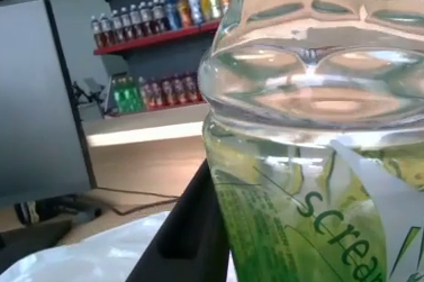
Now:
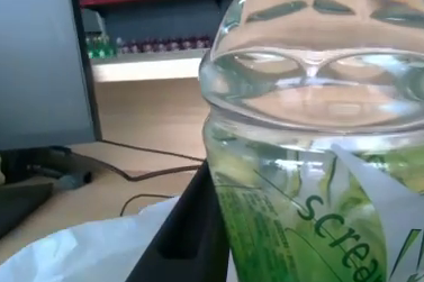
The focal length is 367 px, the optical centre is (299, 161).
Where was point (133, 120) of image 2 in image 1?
[124, 168]
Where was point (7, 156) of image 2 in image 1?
[38, 202]
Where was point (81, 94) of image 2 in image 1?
[76, 160]
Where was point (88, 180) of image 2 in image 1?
[98, 214]
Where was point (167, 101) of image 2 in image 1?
[145, 153]
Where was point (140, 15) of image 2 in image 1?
[157, 55]
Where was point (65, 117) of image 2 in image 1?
[67, 176]
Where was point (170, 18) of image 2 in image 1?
[184, 55]
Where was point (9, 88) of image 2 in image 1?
[30, 159]
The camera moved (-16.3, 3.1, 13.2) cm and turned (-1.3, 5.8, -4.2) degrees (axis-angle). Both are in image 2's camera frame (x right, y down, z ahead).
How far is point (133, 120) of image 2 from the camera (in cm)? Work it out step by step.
In image 1: (124, 168)
Lens distortion: small
Corrected for the turn = (124, 168) rotated by (1.3, -5.8, 4.2) degrees = (76, 145)
Parallax in x = 76 - 133 = -57 px
Pixels from centre = 76 - 299 = -223 px
Depth = (focal length * move right - pixels from centre * move ahead) / parallax = (367 * (-16.3) - (-223) * 13.2) / (-57) = (-5982.1 - (-2943.6)) / (-57) = -3038.5 / (-57) = 53.3 cm
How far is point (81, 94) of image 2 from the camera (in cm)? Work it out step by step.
In image 1: (76, 160)
Lens distortion: small
Corrected for the turn = (76, 160) rotated by (1.3, -5.8, 4.2) degrees = (22, 132)
Parallax in x = 22 - 81 = -59 px
Pixels from centre = 22 - 299 = -277 px
Depth = (focal length * move right - pixels from centre * move ahead) / parallax = (367 * (-16.3) - (-277) * 13.2) / (-59) = (-5982.1 - (-3656.4)) / (-59) = -2325.7 / (-59) = 39.4 cm
